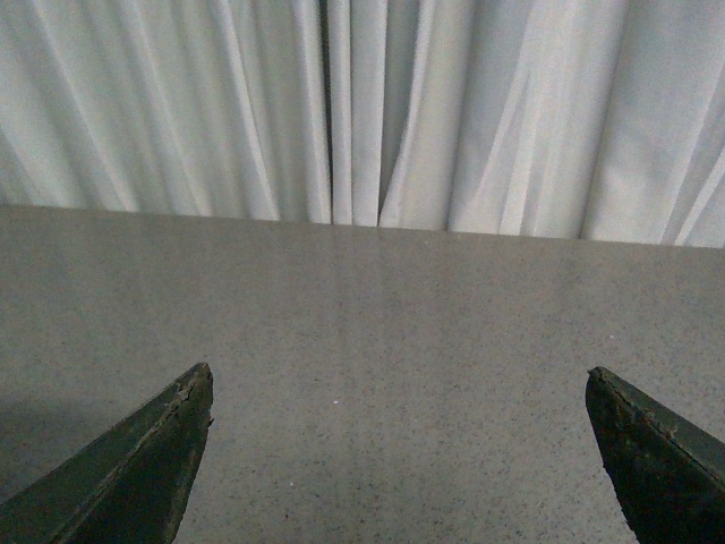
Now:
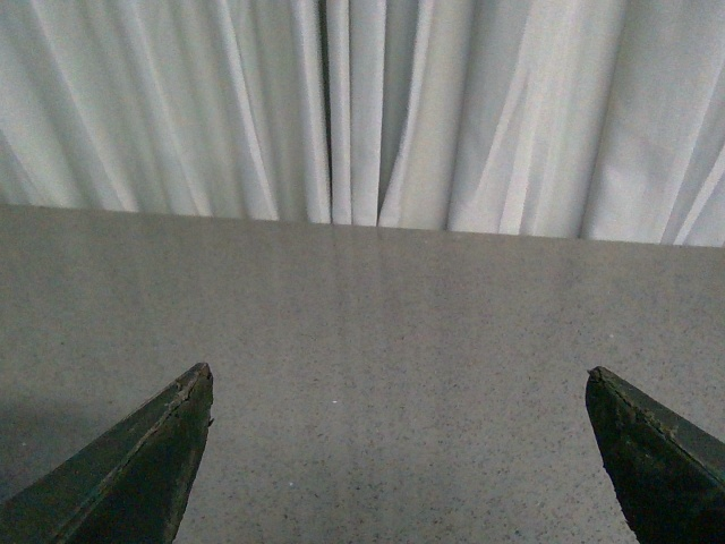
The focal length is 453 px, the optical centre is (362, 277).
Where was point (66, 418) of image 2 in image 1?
[67, 418]
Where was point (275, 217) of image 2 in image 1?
[276, 217]
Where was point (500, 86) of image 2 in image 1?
[501, 87]
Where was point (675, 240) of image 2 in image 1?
[676, 241]
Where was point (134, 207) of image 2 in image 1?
[135, 207]
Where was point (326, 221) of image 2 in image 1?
[327, 221]
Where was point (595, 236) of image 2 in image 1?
[595, 236]
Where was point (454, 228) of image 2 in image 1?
[455, 228]
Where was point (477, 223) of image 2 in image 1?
[477, 224]
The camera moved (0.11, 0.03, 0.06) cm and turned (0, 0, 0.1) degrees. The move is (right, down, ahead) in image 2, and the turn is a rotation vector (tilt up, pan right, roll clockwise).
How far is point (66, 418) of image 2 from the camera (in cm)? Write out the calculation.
Same point in image 1: (67, 418)
Lens distortion: small
Without the rotation = (67, 418) rotated by (0, 0, -0.1) degrees = (67, 419)
Disparity in x = 67 - 66 = 1 px, too small to triangulate
Estimated depth ≈ 38.7 cm
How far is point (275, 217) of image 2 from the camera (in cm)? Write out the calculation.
Same point in image 1: (276, 217)
Lens distortion: small
Without the rotation = (276, 217) rotated by (0, 0, -0.1) degrees = (276, 217)
Disparity in x = 276 - 275 = 1 px, too small to triangulate
Estimated depth ≈ 73.3 cm
